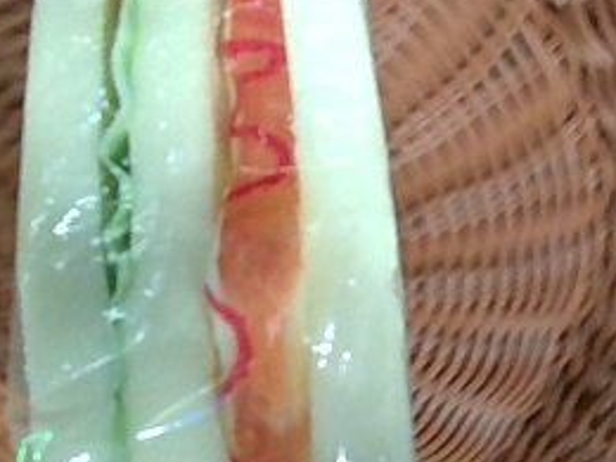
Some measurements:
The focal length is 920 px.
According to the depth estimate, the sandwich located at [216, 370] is 113 mm from the camera.
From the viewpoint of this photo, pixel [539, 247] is 233 mm away.
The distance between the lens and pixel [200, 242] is 117 mm.
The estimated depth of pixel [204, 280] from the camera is 116 mm.
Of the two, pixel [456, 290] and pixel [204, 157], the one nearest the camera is pixel [204, 157].
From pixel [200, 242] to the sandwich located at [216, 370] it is 16 mm.
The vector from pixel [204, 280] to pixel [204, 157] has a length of 17 mm.
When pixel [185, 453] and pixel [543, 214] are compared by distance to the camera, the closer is pixel [185, 453].
